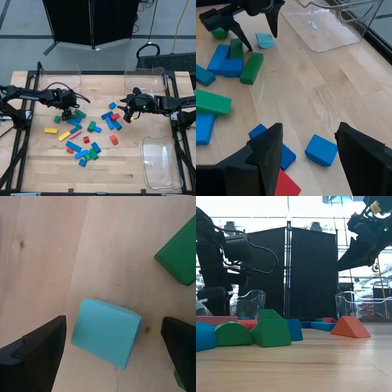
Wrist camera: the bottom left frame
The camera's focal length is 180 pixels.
Sideways, where's the small teal block at (106, 332) compared to the fingertips? [millimetres] Leave out the unit. Use signs: + is right. -7
how far away is the small teal block at (106, 332) from the camera in this shot
[millimetres] Leave out the unit. 96
